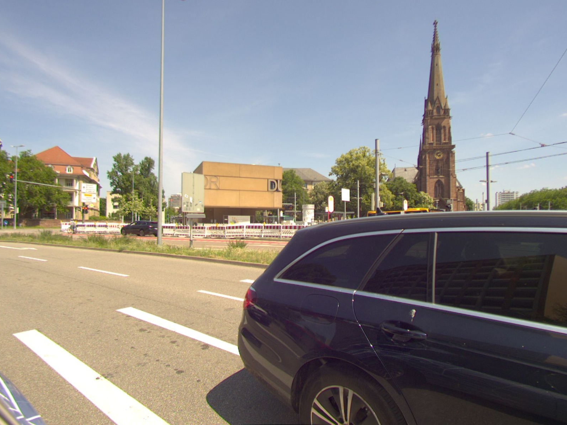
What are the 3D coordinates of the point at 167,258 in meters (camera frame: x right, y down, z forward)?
(-4.34, 1.66, 13.13)

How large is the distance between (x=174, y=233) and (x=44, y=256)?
19333 millimetres

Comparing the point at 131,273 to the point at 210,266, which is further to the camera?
the point at 210,266

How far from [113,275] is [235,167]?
1191 inches

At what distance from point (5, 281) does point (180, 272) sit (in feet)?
13.5

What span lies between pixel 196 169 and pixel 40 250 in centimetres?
2437

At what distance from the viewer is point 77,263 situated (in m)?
12.2

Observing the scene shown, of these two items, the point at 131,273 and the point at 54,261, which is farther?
the point at 54,261

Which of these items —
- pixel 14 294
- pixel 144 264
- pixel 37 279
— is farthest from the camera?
pixel 144 264

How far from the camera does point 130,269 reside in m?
10.5

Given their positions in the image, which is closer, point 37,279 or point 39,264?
point 37,279

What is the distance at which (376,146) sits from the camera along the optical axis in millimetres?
25286

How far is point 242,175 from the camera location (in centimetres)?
3910

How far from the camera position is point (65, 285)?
7990mm

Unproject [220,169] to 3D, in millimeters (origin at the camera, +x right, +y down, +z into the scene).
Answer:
(-6924, -4548, 38221)

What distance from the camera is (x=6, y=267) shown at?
37.6ft

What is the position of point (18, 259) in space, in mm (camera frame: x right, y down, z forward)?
(-10275, 1774, 13664)

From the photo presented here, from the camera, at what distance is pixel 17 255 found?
1545 centimetres

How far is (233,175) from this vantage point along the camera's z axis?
38.7 metres

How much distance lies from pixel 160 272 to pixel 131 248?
250 inches

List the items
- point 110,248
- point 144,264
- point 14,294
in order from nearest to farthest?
point 14,294 < point 144,264 < point 110,248

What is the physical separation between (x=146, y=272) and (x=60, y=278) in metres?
2.04

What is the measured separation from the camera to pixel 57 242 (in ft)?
73.4
